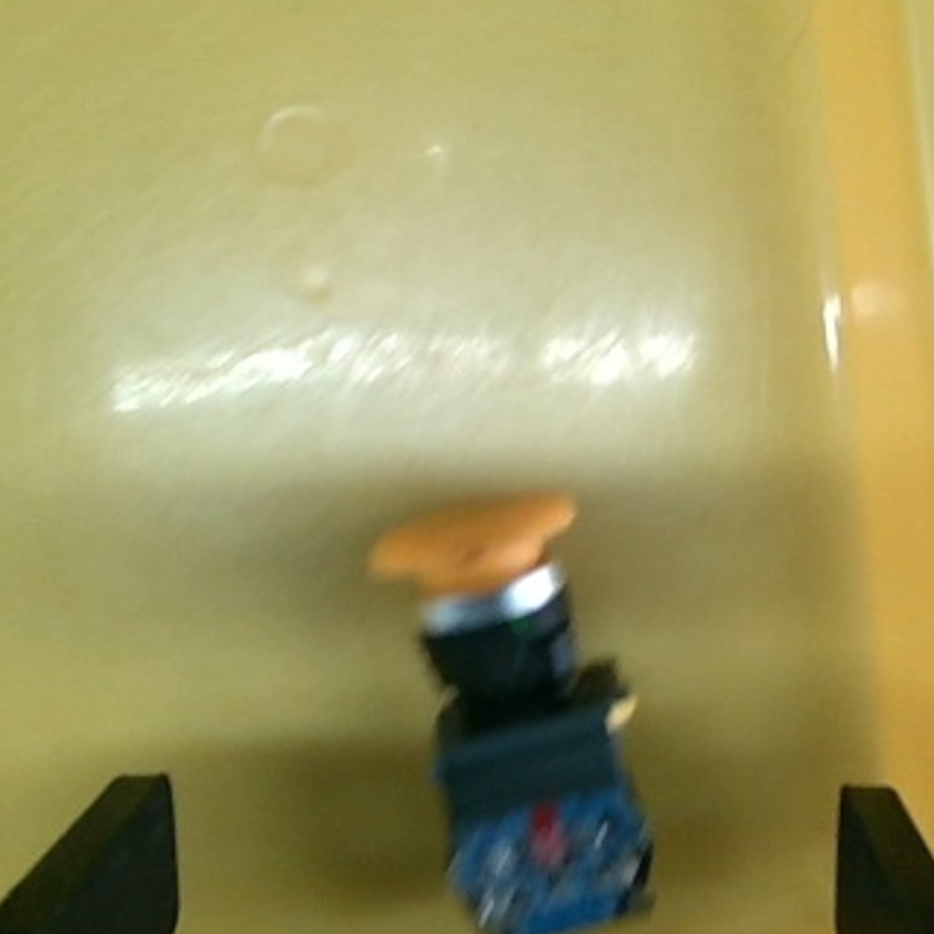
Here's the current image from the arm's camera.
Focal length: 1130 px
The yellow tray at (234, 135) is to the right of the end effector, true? no
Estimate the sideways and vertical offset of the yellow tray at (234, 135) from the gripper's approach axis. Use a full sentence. Aligning the claw with the yellow tray at (234, 135) in the end effector's frame takes 6.1 cm left and 10.6 cm up.
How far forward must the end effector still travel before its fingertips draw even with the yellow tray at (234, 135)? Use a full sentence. The along-axis distance from the fingertips to the yellow tray at (234, 135) works out to 8.0 cm.
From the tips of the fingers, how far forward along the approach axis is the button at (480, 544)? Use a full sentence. Measured along the approach axis, the fingertips are short of the button at (480, 544) by 4.8 cm.
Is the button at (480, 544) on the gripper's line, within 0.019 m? no
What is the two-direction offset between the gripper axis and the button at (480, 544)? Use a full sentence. To center the button at (480, 544) on the tool axis, the gripper moves 0.9 cm left and 2.8 cm up.
